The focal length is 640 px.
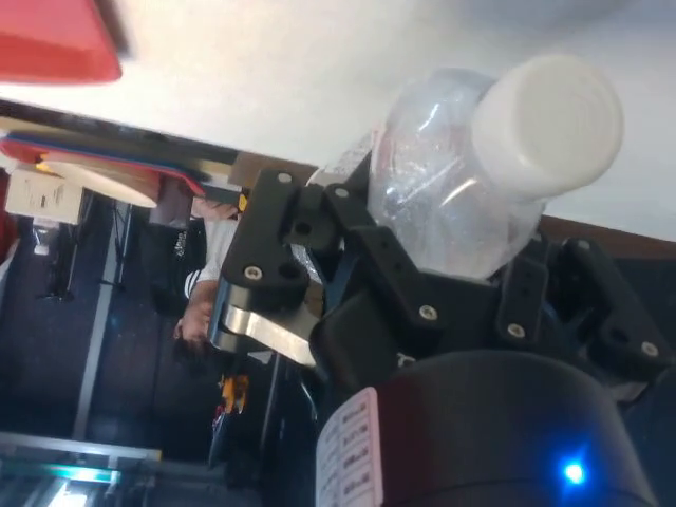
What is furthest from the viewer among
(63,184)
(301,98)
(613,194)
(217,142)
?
(63,184)

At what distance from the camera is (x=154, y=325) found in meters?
4.298

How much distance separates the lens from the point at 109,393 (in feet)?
13.966

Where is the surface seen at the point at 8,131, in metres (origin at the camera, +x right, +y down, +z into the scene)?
(-0.607, -0.245, 1.190)

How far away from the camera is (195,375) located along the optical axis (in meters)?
2.058

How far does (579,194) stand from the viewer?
0.610 metres

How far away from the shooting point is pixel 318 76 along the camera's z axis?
1.284 ft

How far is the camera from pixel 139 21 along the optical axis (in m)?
0.351

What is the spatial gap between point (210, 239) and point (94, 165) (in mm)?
827

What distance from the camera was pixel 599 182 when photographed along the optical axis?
1.782 feet

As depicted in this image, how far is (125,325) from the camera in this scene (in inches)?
168.16

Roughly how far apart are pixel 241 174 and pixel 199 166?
0.220 m

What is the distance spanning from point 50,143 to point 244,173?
0.393 metres

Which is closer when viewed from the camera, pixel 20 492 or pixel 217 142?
pixel 217 142

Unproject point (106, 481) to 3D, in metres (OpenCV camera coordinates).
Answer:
(-1.492, 1.382, 4.137)

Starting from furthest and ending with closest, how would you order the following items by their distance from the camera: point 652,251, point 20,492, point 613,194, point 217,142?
1. point 20,492
2. point 652,251
3. point 217,142
4. point 613,194

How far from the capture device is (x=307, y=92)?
1.402 ft

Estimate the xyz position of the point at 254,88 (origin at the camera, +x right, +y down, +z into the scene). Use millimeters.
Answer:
(-59, -121, 440)

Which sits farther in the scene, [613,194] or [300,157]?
[300,157]

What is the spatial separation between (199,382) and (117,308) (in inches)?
28.65

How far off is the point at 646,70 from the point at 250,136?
369 millimetres

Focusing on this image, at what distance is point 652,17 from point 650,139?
0.172 metres

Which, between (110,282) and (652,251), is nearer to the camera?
(652,251)
